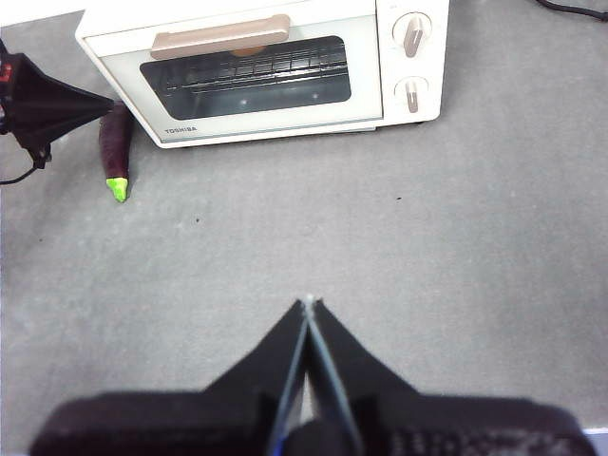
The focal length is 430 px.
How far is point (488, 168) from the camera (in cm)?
49.7
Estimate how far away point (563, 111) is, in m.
0.517
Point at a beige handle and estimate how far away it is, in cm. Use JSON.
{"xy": [260, 32], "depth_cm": 38.6}
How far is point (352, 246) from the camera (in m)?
0.476
